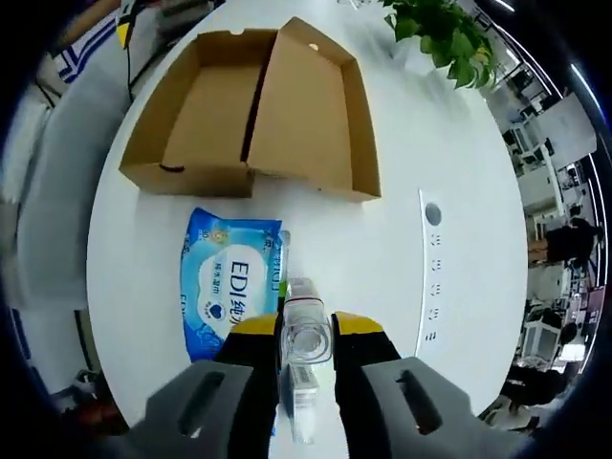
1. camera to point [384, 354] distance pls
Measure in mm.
roughly 62 millimetres
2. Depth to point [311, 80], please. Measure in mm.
roughly 243 millimetres
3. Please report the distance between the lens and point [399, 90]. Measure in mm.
roughly 352 millimetres
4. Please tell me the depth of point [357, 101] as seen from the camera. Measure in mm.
roughly 274 millimetres
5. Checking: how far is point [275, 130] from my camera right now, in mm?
roughly 189 millimetres
